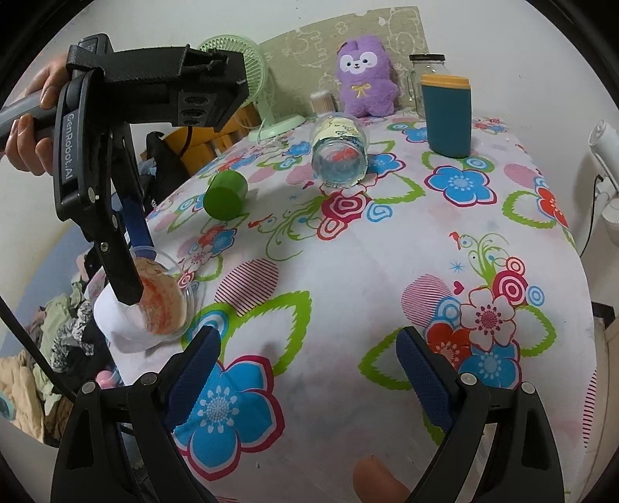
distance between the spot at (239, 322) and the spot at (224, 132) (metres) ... 0.834
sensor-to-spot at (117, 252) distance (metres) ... 0.098
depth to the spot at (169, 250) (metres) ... 0.290
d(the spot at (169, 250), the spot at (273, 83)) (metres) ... 0.607
